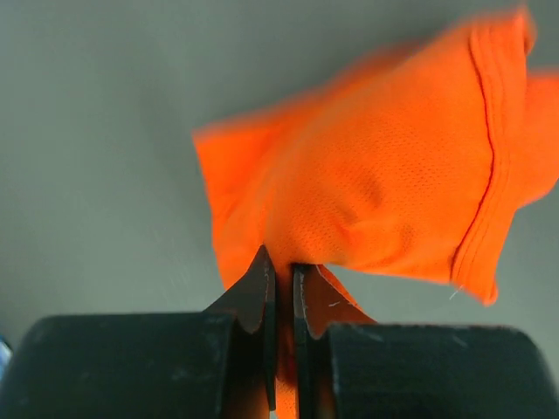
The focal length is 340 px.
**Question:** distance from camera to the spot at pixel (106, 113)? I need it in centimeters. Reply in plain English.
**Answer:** Close to 23.3 cm.

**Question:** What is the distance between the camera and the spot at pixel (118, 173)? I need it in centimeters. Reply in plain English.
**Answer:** Approximately 24.3 cm.

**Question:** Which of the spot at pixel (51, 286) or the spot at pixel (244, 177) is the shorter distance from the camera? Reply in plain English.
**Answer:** Should be the spot at pixel (244, 177).

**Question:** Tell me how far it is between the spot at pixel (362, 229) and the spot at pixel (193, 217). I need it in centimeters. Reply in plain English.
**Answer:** About 15.6 cm, straight-line.

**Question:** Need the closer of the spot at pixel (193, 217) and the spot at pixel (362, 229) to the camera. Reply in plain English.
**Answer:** Looks like the spot at pixel (362, 229).

